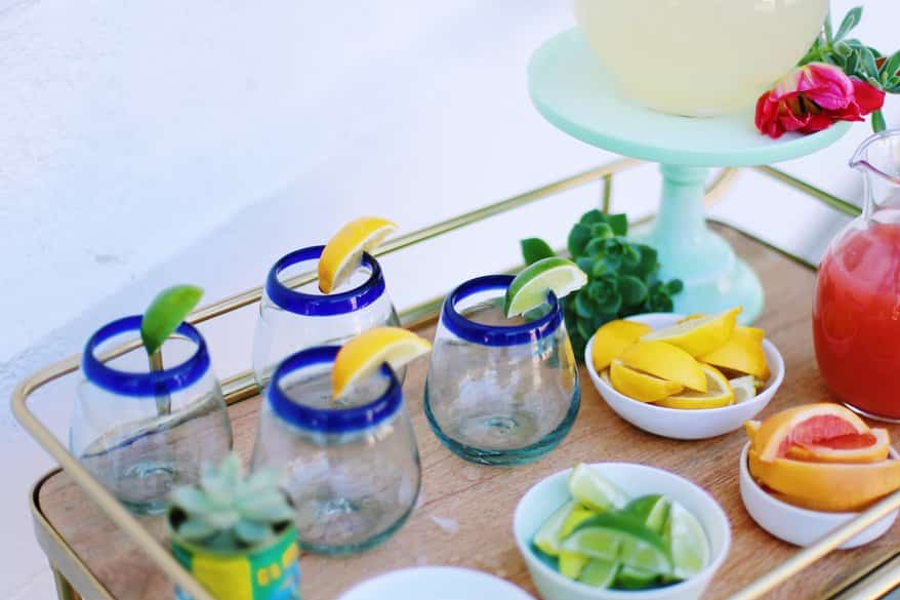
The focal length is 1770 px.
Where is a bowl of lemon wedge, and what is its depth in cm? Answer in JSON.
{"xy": [685, 372], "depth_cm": 117.1}
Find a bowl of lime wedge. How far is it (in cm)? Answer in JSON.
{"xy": [619, 545], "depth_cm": 101.9}
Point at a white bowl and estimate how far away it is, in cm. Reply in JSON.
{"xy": [613, 599], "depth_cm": 99.6}
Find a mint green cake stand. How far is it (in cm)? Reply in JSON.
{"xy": [679, 164], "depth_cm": 121.6}
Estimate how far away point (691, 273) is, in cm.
133.6
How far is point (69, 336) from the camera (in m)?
1.32
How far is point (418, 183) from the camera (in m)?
1.58
